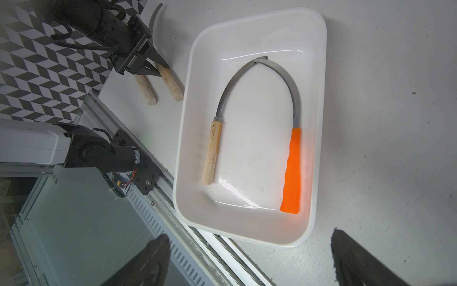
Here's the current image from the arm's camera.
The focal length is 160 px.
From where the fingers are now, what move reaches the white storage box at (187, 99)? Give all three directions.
left 9.7 centimetres, then up 2.9 centimetres, then forward 25.1 centimetres
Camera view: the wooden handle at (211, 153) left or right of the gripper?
left
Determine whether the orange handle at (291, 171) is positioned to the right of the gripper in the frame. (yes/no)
yes
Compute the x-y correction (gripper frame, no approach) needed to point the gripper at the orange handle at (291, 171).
right 9.5 centimetres, then down 7.5 centimetres
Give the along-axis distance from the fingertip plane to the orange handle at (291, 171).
17.7 centimetres
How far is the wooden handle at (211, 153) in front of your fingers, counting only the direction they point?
22.6 centimetres
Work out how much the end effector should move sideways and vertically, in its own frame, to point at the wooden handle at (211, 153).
left 5.4 centimetres, then down 6.9 centimetres
